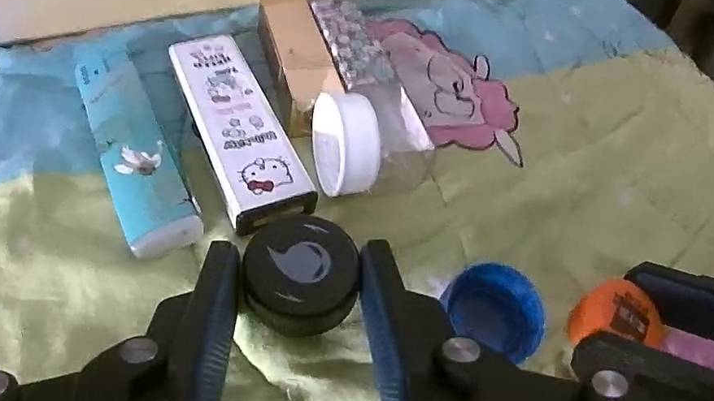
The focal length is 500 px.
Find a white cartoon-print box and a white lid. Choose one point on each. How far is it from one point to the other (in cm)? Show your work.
White cartoon-print box: at (239, 132), depth ≈ 15.2 cm
White lid: at (349, 144), depth ≈ 13.7 cm
Difference in the image plane ≈ 3.2 cm
Depth difference = 15.2 - 13.7 = 1.5 cm
Distance = √(difference in the image plane² + depth difference²) = √(3.2² + 1.5²) = 3.5 cm
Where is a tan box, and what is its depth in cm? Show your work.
Pixel: (296, 55)
Edge pixels: (270, 69), (329, 56)
Apparent size = √((329 - 270)² + (69 - 56)²) = 60 px
True size ≈ 2.1 cm
Depth = focal length × true size / apparent size = 500 × 2.1 / 60 = 17.5 cm
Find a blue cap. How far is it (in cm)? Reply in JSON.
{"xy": [495, 311], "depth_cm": 12.5}
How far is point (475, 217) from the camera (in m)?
0.15
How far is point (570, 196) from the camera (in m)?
0.16
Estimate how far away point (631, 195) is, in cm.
16.4
